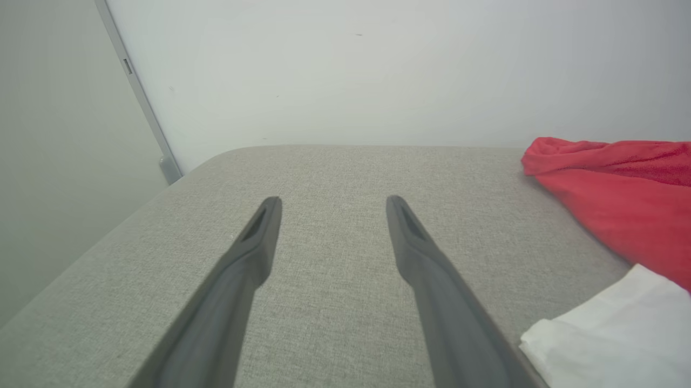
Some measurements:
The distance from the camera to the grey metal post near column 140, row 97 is 708 mm.
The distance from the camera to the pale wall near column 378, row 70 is 561 mm.
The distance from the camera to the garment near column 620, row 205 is 215 mm.
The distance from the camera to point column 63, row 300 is 240 mm.
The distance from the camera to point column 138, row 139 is 716 mm.
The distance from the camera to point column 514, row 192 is 290 mm.
